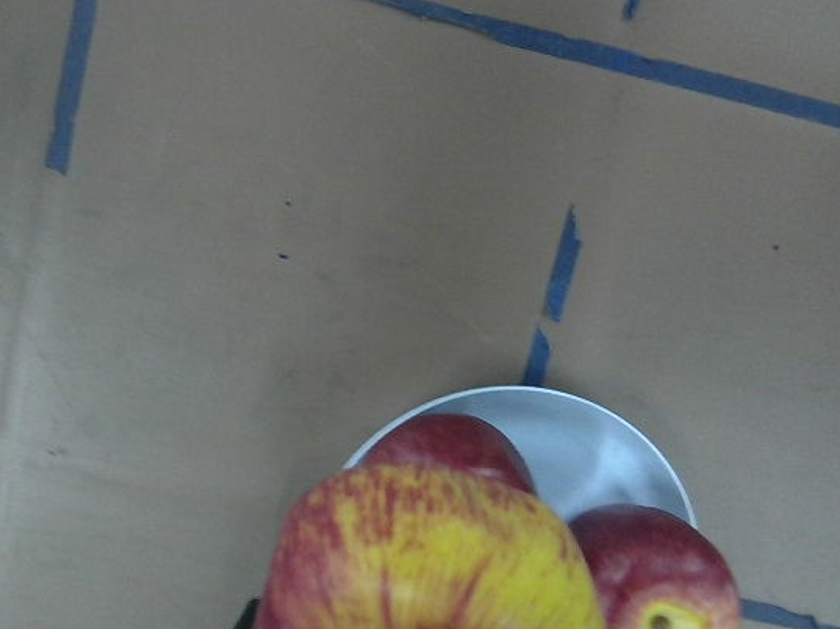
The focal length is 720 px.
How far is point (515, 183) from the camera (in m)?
0.330
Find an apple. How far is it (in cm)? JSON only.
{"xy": [429, 611], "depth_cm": 11.8}
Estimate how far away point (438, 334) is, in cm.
33.9
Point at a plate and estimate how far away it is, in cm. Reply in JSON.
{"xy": [588, 460], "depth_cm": 34.5}
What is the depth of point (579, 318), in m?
0.339
